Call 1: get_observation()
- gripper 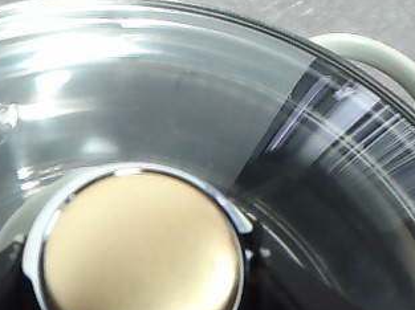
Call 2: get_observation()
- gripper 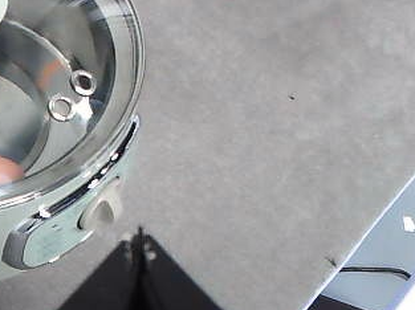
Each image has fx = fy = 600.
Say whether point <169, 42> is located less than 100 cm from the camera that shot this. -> yes
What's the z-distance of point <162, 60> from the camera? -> about 56.0 cm
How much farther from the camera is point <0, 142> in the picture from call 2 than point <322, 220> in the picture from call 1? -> 20.3 cm
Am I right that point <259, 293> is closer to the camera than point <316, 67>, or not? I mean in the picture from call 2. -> yes
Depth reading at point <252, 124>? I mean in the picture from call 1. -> about 23.3 cm
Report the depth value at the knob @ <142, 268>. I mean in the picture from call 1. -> about 12.5 cm
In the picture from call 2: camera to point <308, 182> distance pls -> about 53.8 cm
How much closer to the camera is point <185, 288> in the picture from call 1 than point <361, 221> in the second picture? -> 40.6 cm
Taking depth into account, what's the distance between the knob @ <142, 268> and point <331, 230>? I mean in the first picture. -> about 12.0 cm
